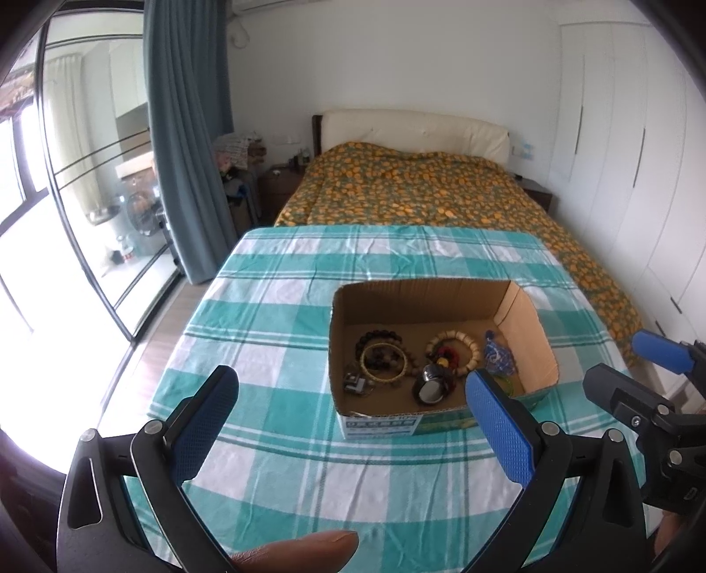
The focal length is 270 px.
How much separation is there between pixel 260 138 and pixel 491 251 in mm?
2327

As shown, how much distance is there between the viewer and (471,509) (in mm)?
223

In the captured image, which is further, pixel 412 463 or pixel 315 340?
pixel 315 340

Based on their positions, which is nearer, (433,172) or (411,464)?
(411,464)

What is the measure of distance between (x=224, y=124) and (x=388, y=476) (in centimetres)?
278.9

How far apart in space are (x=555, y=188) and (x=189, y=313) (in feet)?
11.277

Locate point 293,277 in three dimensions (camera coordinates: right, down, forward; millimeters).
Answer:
(-120, -31, 568)

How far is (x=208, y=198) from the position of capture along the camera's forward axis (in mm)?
1595

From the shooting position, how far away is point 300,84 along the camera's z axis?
1.842 metres

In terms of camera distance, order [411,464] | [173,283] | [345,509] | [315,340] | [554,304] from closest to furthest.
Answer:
[345,509]
[411,464]
[315,340]
[554,304]
[173,283]

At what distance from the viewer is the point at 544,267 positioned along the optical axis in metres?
0.577

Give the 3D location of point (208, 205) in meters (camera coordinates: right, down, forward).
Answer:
(-0.965, -0.589, 1.609)

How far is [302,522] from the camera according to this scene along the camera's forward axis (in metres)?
0.226

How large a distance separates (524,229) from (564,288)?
3.315ft

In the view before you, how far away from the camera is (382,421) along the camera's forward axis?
268 mm

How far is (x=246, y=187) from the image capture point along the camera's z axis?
2.069 m

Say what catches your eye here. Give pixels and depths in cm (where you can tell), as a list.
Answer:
- open cardboard box (522, 319): 37.1 cm
- watch (430, 388): 33.3 cm
- green checked cloth (274, 308): 49.8 cm
- blue curtain (185, 132): 125.8 cm
- orange patterned cover (419, 189): 173.5 cm
- dark bead bracelet (379, 334)

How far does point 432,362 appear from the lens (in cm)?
38.4
